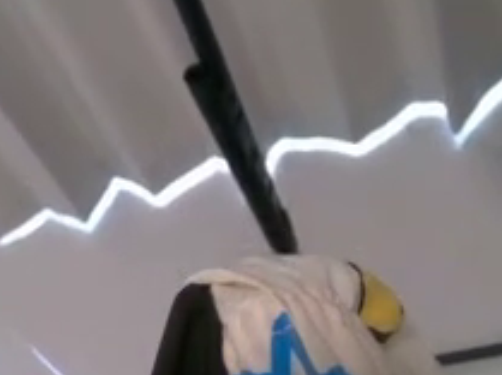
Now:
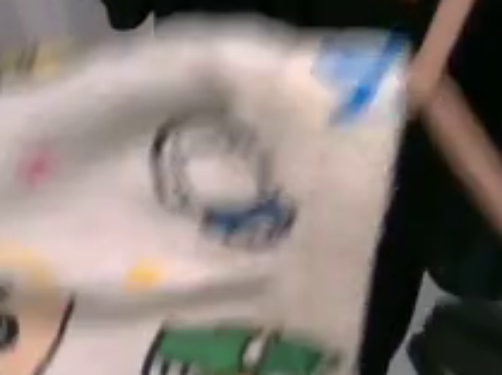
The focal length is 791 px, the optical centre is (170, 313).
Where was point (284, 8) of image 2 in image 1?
out of view
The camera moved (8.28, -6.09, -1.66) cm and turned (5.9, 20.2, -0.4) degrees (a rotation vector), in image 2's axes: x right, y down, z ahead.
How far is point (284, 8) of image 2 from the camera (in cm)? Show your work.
In image 1: out of view, so can't triangulate
Estimated depth: about 60.6 cm
